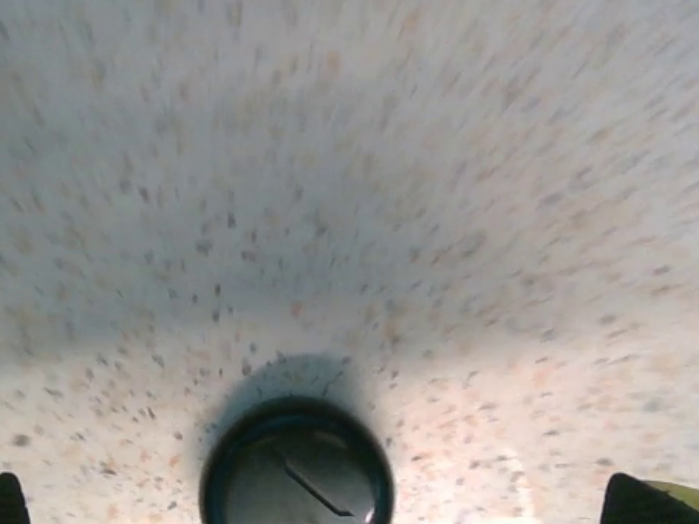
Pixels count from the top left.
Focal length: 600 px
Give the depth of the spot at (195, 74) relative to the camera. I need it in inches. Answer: 6.3 inches
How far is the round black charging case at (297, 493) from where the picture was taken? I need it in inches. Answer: 5.7 inches
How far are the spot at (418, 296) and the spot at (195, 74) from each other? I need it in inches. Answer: 3.3 inches
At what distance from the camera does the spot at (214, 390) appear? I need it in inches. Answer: 6.3 inches
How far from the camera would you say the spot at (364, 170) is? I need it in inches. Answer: 6.5 inches
